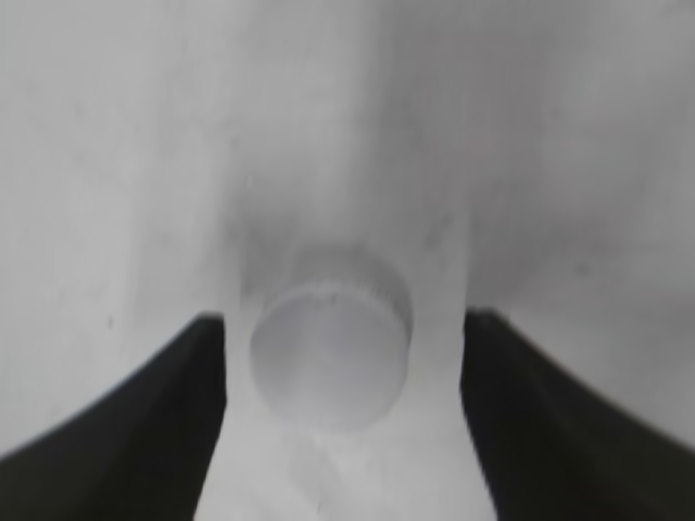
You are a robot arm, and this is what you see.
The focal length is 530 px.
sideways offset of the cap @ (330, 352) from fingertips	0.003 metres left.
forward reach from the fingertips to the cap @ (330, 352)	0.013 metres.
